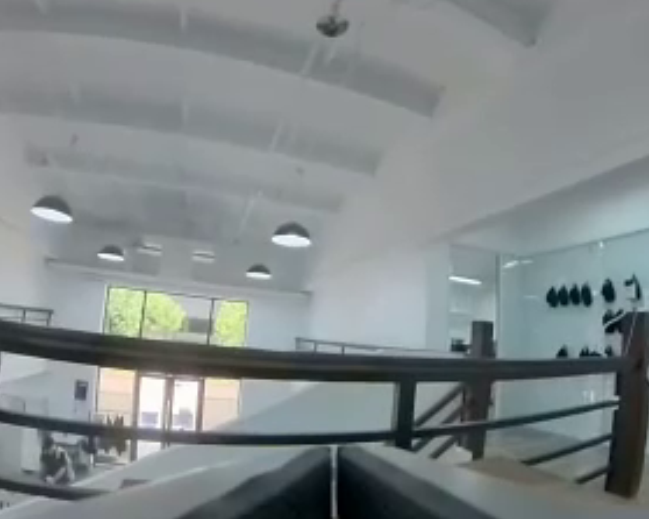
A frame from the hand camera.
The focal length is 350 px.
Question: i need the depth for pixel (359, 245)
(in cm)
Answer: That's 529.3 centimeters.

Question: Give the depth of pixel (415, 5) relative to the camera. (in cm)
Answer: Estimated at 229.8 centimeters.

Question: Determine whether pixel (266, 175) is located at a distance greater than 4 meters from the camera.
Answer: Yes.

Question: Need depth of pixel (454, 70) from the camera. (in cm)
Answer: That's 323.1 centimeters.

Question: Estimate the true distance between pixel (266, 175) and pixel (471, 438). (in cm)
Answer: Somewhere around 445.6 centimeters.

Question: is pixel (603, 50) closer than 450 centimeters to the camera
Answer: Yes.

